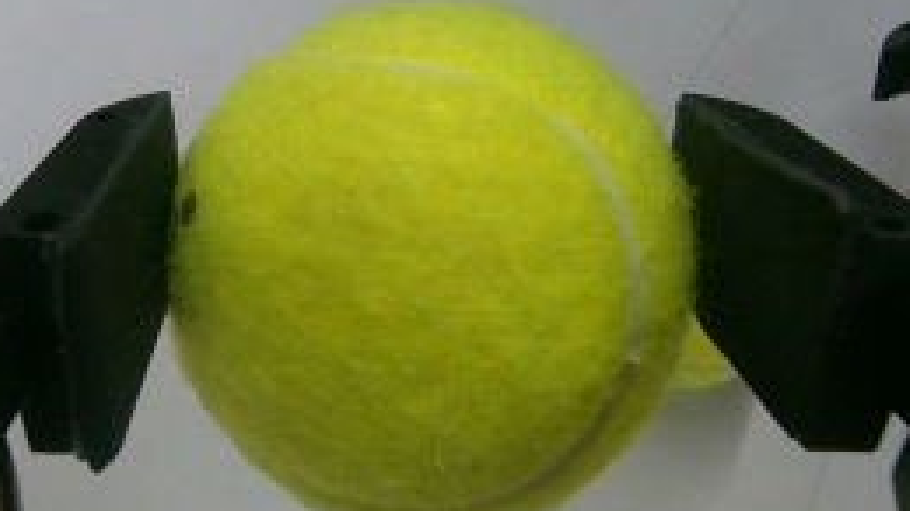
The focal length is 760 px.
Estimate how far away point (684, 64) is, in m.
0.331
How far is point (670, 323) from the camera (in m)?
0.076
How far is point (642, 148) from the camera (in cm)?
7.4
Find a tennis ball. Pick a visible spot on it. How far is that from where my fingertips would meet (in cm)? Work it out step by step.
Where the fingertips would meet: pixel (407, 180), depth: about 10.8 cm
Tennis ball: pixel (428, 257), depth: about 6.3 cm
Forward = object depth - fingertip depth = 6.3 - 10.8 = -4.5 cm
Right of the fingertips: about 0.0 cm
Down from the fingertips: about 0.8 cm
Straight-line distance = sqrt(forward^2 + right^2 + down^2) = sqrt((-4.5)^2 + 0.0^2 + 0.8^2) = 4.6 cm
